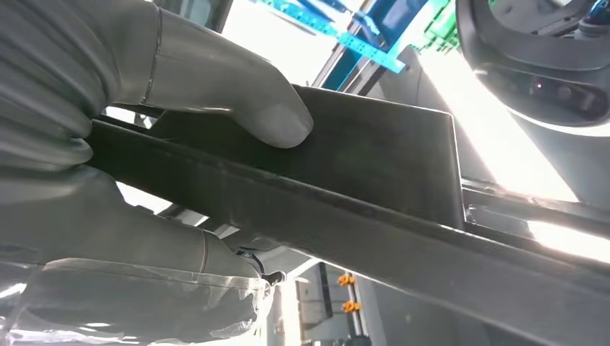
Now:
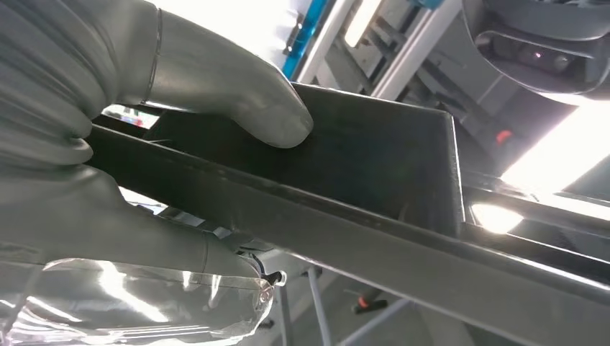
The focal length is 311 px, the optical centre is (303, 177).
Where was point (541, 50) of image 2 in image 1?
[539, 81]
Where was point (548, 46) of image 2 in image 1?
[548, 76]
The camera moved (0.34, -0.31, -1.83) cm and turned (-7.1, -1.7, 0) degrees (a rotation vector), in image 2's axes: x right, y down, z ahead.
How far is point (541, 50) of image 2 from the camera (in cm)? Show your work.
Match in image 1: (539, 81)
Lens distortion: small
With the camera's turn undone = (539, 81) rotated by (7.1, 1.7, 0) degrees = (566, 34)
Parallax in x = 566 - 541 = 25 px
Pixels from centre = 566 - 303 = 263 px
Depth = (focal length * move right - pixels from centre * move ahead) / parallax = (311 * 0.34 - 263 * (-1.83)) / 25 = (105.74 - (-481.29)) / 25 = 587.03 / 25 = 23.5 cm
